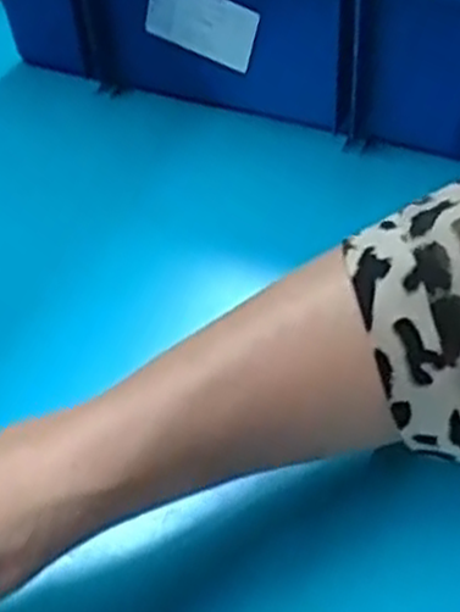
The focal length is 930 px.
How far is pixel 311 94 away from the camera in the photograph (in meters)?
0.48

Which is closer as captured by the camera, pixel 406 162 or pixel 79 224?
pixel 406 162

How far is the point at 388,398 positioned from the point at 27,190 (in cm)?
34.3

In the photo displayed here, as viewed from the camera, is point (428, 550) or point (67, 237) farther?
point (67, 237)

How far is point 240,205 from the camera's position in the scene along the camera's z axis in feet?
1.80

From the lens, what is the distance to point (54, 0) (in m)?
0.49

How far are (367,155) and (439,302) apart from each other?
0.22 meters

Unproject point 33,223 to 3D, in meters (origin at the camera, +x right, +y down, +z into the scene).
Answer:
(-0.124, -0.052, 0.583)

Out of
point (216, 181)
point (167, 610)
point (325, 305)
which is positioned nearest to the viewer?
point (325, 305)

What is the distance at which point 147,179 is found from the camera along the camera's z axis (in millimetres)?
556

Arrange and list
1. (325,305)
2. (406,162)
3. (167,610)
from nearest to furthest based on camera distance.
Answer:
1. (325,305)
2. (167,610)
3. (406,162)

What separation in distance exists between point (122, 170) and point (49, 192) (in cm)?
5.1

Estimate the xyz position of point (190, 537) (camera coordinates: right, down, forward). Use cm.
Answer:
(-1.4, 8.4, 34.6)

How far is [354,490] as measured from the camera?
0.35 meters

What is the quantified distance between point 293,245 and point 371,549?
23.8 cm

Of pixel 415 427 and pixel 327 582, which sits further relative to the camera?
pixel 327 582

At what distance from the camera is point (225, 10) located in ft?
1.50

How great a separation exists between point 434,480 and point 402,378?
7.2cm

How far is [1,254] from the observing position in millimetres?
592

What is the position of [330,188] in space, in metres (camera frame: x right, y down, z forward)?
(0.056, -0.066, 0.517)

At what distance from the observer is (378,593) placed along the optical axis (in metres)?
0.34

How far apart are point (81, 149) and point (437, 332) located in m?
0.33

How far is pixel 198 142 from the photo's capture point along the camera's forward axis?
531 mm
